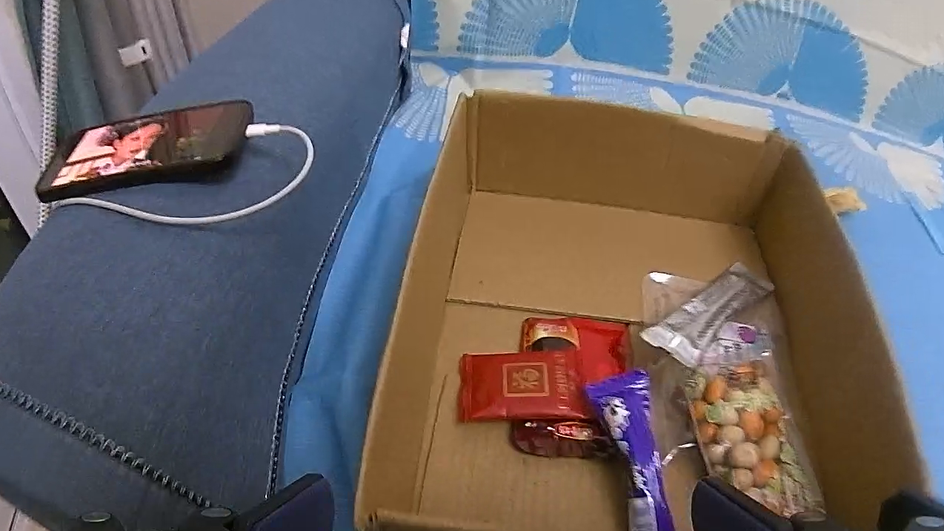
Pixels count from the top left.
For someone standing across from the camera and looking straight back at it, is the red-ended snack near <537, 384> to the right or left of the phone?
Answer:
Left
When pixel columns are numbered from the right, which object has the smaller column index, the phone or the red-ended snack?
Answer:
The red-ended snack
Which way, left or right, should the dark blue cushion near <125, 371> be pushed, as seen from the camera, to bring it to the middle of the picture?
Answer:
Right
